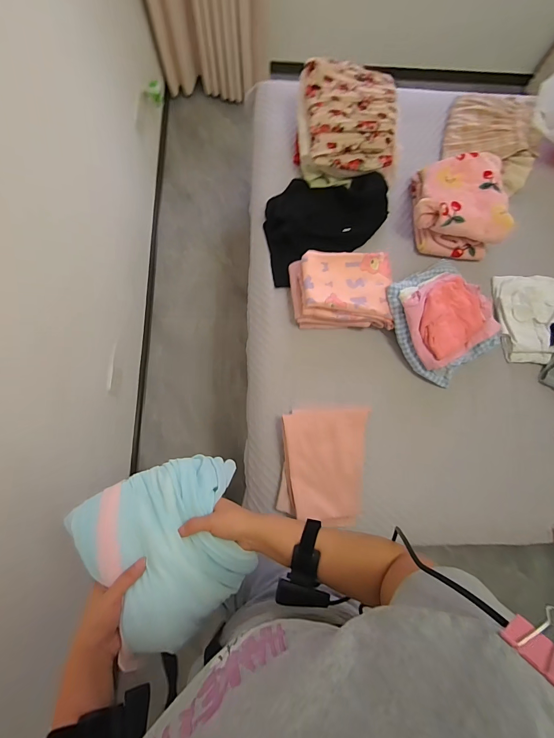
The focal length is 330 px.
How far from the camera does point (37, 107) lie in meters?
0.935

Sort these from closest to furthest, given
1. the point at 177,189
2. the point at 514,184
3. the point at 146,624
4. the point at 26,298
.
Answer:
the point at 146,624 → the point at 26,298 → the point at 514,184 → the point at 177,189

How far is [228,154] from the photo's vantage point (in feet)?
5.544

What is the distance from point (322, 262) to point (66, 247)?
0.813m

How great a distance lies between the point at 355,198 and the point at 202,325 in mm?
781

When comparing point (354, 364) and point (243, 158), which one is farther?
point (243, 158)

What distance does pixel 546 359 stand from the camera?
3.067 ft

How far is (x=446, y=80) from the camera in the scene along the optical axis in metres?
1.881

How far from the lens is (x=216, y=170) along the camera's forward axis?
1.665 m

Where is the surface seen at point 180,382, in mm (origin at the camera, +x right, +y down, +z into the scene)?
(-408, 55, 1407)

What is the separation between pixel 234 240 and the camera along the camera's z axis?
1.521 m

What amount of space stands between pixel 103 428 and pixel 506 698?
112.8cm

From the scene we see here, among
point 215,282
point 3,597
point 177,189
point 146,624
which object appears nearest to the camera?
point 146,624

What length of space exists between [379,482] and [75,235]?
1.194 meters

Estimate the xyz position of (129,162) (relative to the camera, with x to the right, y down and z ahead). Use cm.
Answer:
(-56.4, -78.8, 127.7)

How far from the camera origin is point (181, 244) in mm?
1524

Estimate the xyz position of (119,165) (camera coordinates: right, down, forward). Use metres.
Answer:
(-0.571, -0.738, 1.213)

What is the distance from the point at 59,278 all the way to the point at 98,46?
74.7 centimetres

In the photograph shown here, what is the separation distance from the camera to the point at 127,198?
1.265 m

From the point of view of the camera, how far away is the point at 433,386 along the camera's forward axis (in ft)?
2.962

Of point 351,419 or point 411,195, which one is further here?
point 411,195

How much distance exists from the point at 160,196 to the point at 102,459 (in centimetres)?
123.6

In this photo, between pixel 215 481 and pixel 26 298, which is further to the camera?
pixel 26 298
